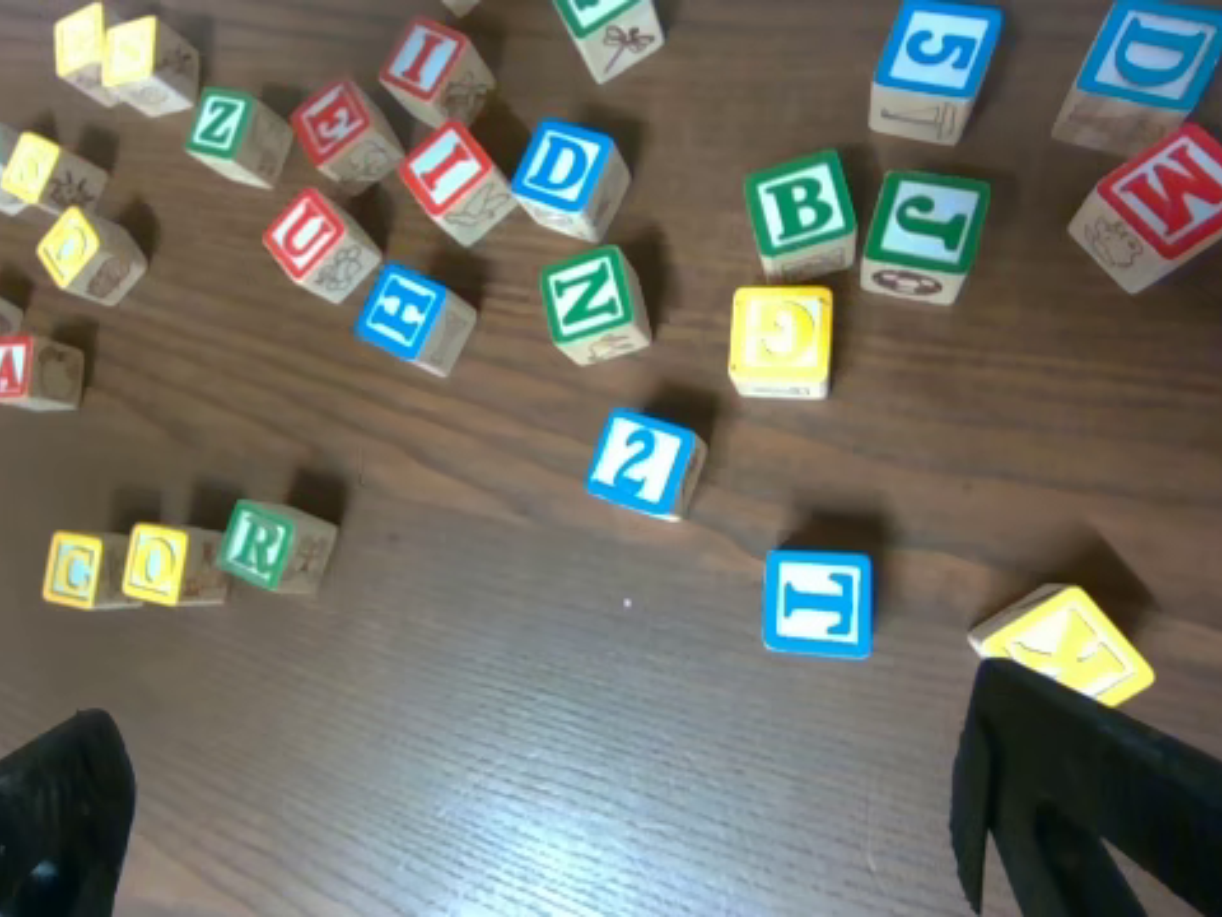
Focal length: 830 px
1. what is distance of the blue-edged cube at pixel (818,582) to the camera
(Unit: cm)
24.6 centimetres.
2. Width of the blue-edged cube at pixel (818,582) greater than 7 centimetres? (Y/N)
N.
3. Along the viewing direction, how far away is the blue-faced cube at pixel (1164,42)? (Unit: cm)
23.3 centimetres.
4. I'd like to know the width of the yellow cube at pixel (785,314). (Unit: cm)
3.0 centimetres.
5. Determine whether the yellow cube at pixel (785,314) or the yellow block at pixel (156,559) is closer to the camera.
The yellow cube.
